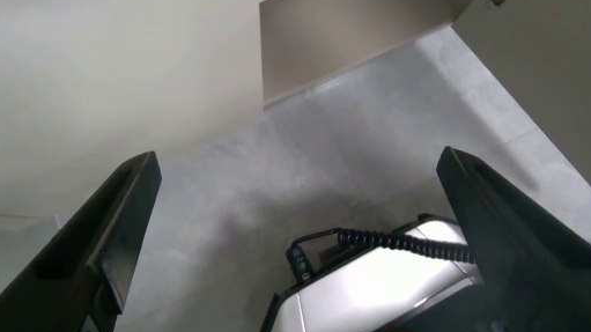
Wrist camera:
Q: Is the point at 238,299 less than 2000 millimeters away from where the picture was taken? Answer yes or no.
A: yes
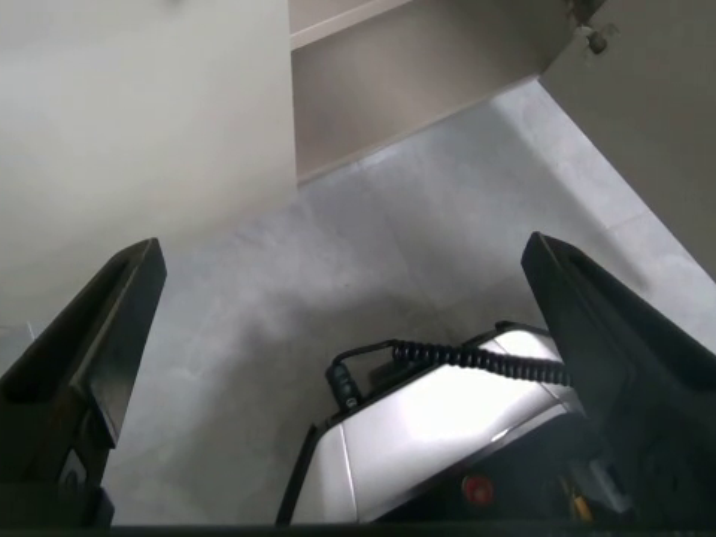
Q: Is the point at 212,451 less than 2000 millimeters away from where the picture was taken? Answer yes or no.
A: yes
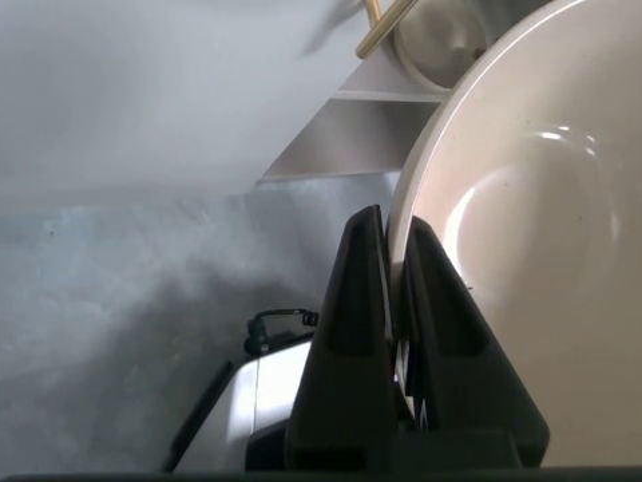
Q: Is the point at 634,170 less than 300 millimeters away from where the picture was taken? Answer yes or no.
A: yes
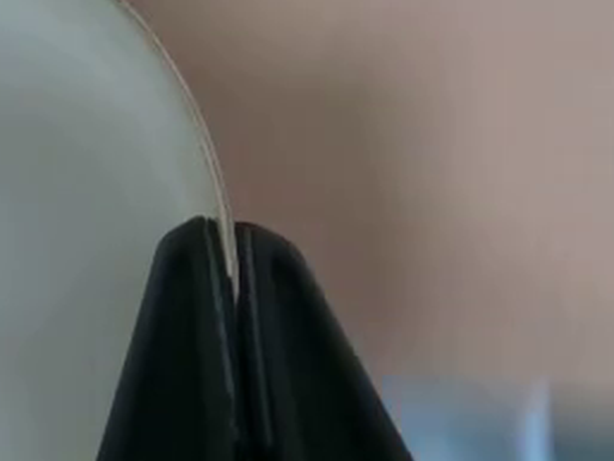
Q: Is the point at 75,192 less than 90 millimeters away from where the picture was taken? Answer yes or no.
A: no
